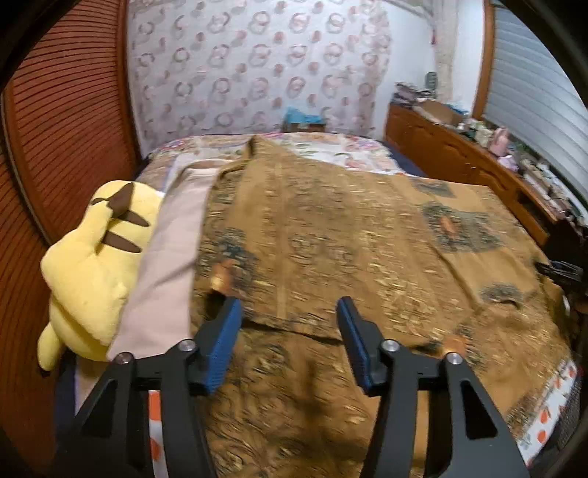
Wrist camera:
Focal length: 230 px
Let me know the depth of pixel (140, 215).
Answer:
about 37 cm
What's the spatial distance between pixel (452, 152) and pixel (382, 257)?
Answer:
about 161 cm
Estimate how far from the lens pixel (452, 152) is.
Answer:
about 120 cm
Distance from camera to pixel (124, 175) minus distance to pixel (286, 395): what is it?
Answer:
about 66 cm
How far back from the lens is pixel (453, 113)?
Answer:
about 113 cm
Is pixel (382, 257) farther from the camera than pixel (337, 121), or is it the other way around?
Answer:
pixel (337, 121)
Not the pixel distance, the real one: how far is pixel (124, 175) from pixel (286, 395)?
Answer:
about 106 cm
